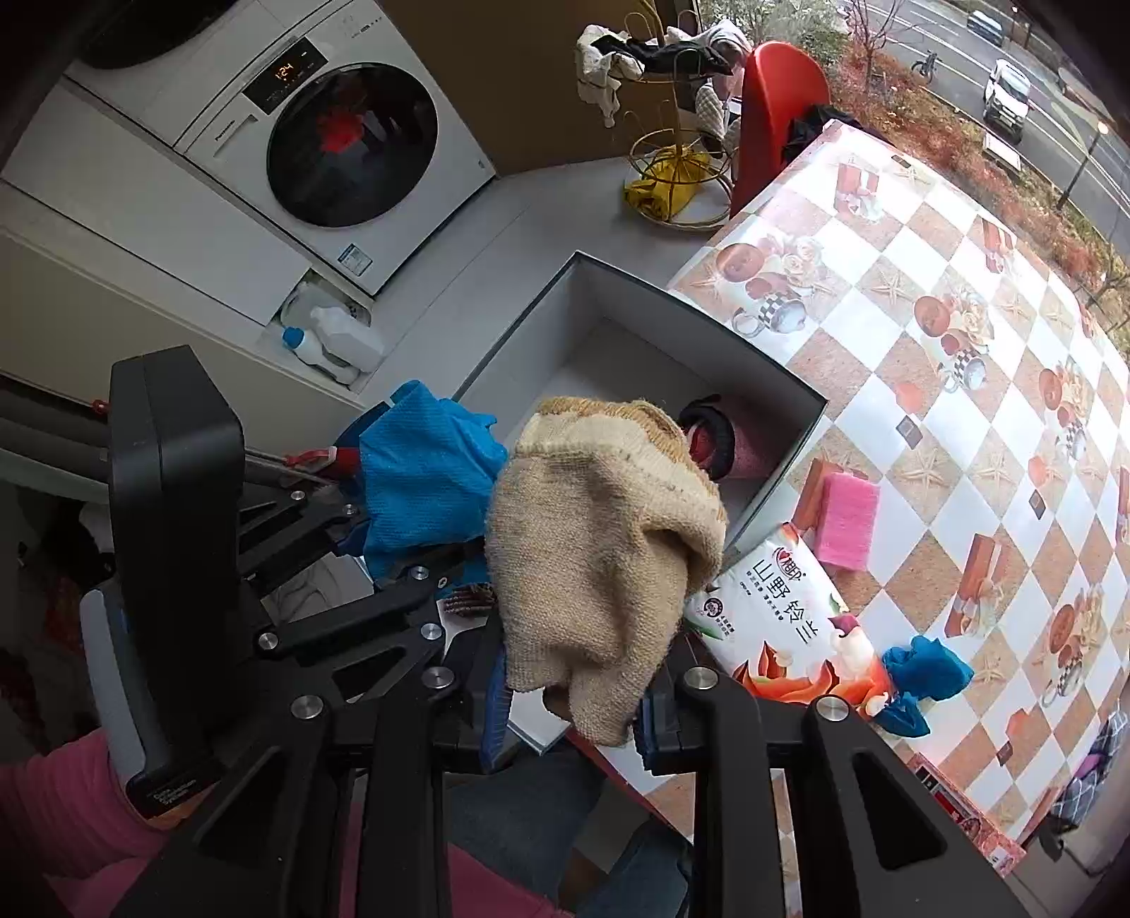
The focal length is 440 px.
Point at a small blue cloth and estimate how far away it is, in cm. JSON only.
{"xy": [917, 681], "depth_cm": 21.5}
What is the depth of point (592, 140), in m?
1.017
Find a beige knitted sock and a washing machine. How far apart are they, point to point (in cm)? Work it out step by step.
Beige knitted sock: at (607, 544), depth ≈ 8.6 cm
Washing machine: at (340, 142), depth ≈ 73.4 cm
Offset in the image plane ≈ 105.8 cm
Depth offset = 73.4 − 8.6 = 64.8 cm
Distance = √(offset in the image plane² + depth offset²) = √(105.8² + 64.8²) = 124.1 cm
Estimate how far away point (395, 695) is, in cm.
7.0
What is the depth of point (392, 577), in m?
0.156
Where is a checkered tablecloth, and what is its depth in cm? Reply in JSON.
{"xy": [917, 338], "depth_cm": 29.1}
